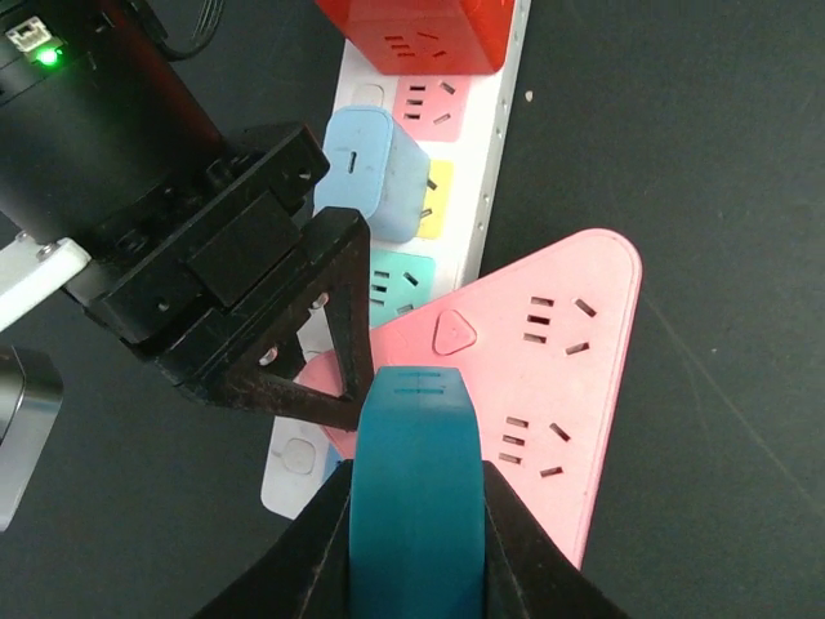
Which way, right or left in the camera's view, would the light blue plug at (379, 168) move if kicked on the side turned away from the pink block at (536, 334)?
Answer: right
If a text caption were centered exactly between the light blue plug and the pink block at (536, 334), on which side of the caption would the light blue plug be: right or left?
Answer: left
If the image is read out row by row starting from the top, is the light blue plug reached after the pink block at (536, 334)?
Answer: no
